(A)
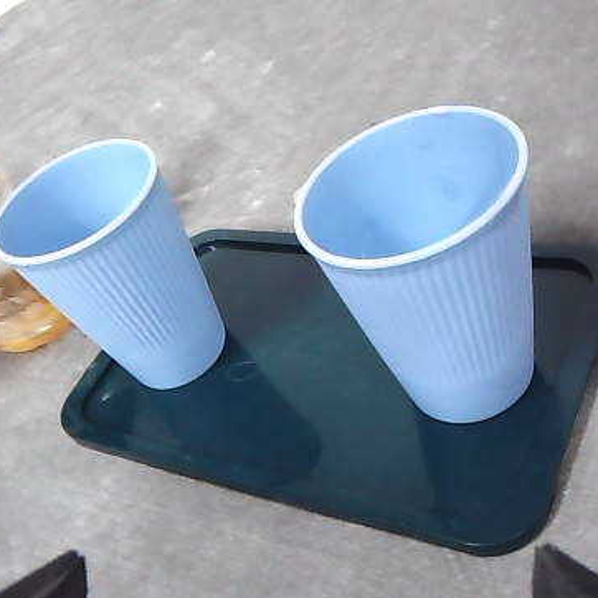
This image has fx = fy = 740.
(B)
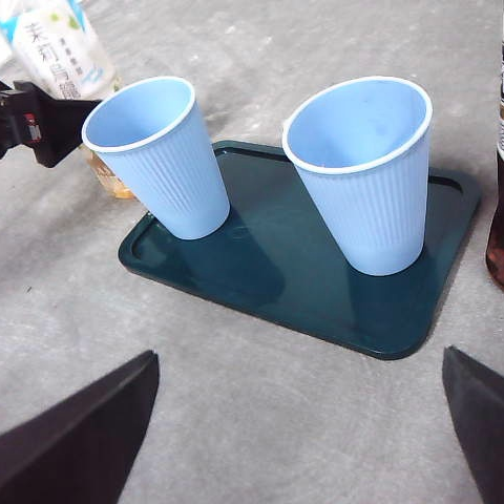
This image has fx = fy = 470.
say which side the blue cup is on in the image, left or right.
left
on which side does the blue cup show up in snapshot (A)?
right
